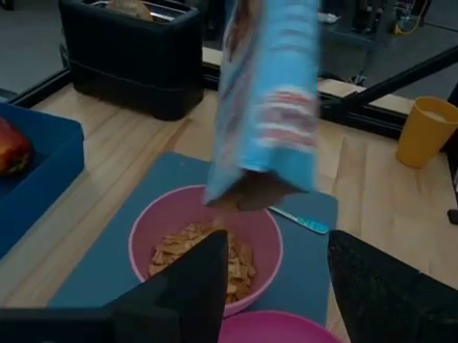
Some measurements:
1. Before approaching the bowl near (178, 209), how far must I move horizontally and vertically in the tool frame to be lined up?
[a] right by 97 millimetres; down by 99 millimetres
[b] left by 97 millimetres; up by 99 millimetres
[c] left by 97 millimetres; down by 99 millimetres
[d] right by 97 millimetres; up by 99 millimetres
[c] left by 97 millimetres; down by 99 millimetres
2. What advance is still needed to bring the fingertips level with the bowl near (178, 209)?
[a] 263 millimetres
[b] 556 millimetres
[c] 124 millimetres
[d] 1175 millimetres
[a] 263 millimetres
